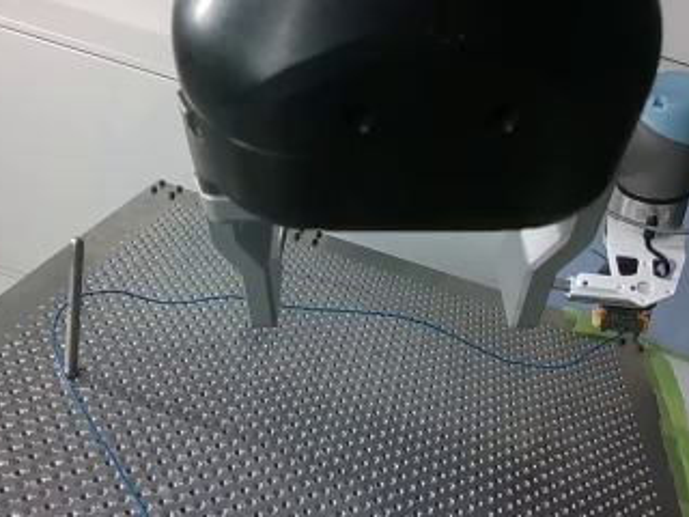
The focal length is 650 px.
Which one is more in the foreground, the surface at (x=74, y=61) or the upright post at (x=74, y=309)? upright post at (x=74, y=309)
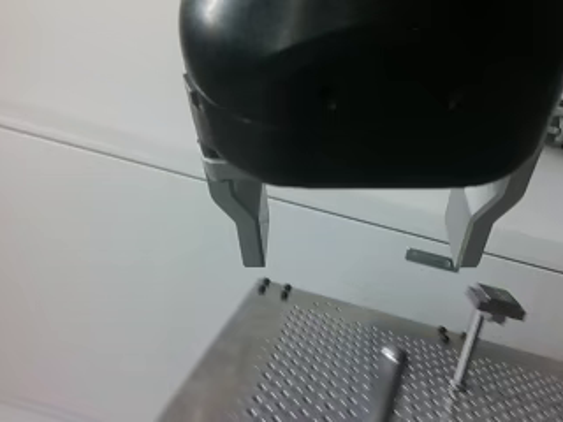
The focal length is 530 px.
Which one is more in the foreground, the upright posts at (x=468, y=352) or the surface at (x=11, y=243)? upright posts at (x=468, y=352)
